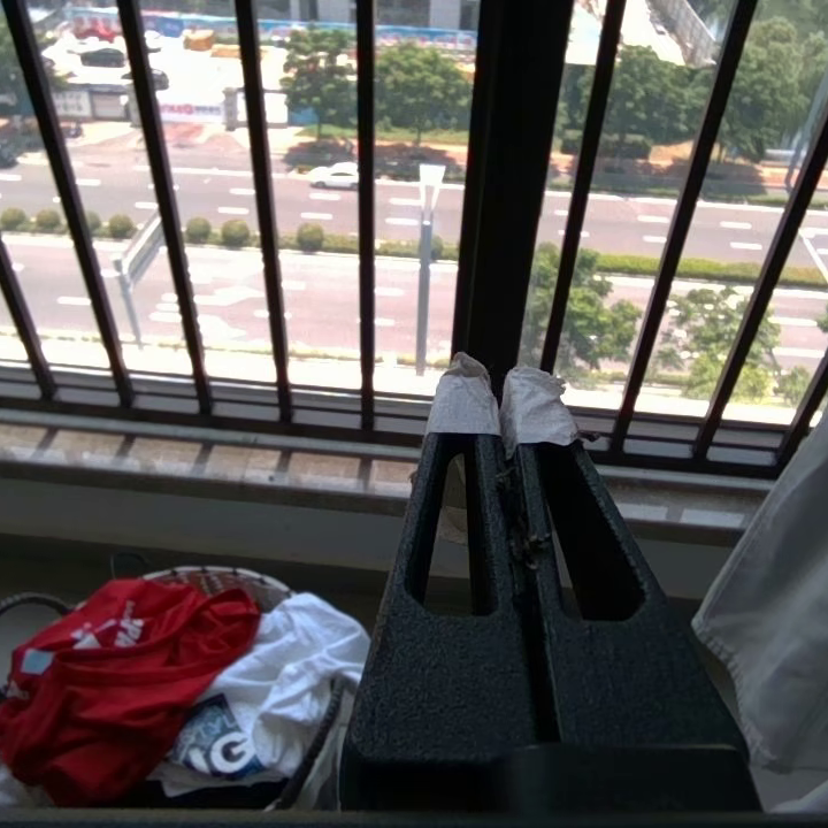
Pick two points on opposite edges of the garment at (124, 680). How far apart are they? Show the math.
True size ≈ 17.3 cm
Opposite edges: (53, 624), (180, 725)
Size in the image = √((180 - 53)² + (725 - 624)²) = 162 px
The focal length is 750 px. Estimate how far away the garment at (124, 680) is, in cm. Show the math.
Depth = focal length × true size / size in the image = 750 × 17.3 / 162 = 80.1 cm
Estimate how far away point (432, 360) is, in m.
1.110
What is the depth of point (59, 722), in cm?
71.1
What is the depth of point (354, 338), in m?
1.093
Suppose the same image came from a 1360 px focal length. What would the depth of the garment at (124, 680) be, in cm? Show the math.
Depth = focal length × true size / size in the image = 1360 × 17.3 / 162 = 145.2 cm
